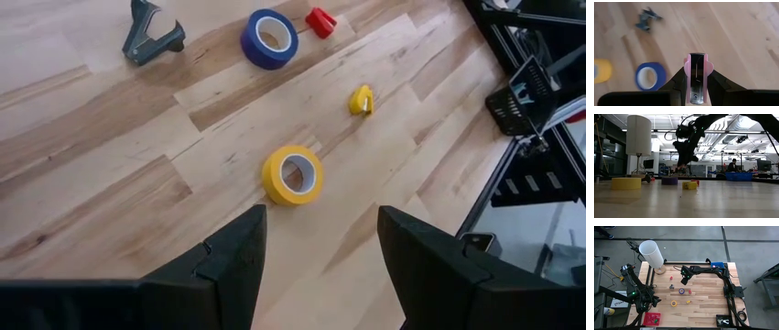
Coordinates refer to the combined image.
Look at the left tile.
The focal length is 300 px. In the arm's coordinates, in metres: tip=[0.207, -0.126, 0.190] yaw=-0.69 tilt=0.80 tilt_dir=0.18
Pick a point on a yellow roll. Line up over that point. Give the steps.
Yellow roll: at (293, 174)
Where the gripper would land: (185, 231)
Offset right in the image ≈ 0.108 m
Offset up in the image ≈ 0.064 m
Image right, in the arm's axes = (cos(yaw), sin(yaw)) = (cos(-0.69), sin(-0.69)) = (0.771, -0.637)
Image up, in the arm's axes = (-sin(yaw), cos(yaw)) = (0.637, 0.771)
Move = offset right * image right + offset up * image up = 0.108 * (0.771, -0.637) + 0.064 * (0.637, 0.771) = (0.124, -0.019) m
Target = tip + move = (0.207, -0.126) + (0.124, -0.019) = (0.331, -0.145) m
Length of the move = sqrt(0.124^2 + (-0.019)^2) = 0.125 m
Already lined up (within 0.02 m)? 0.125 >= 0.02, so no
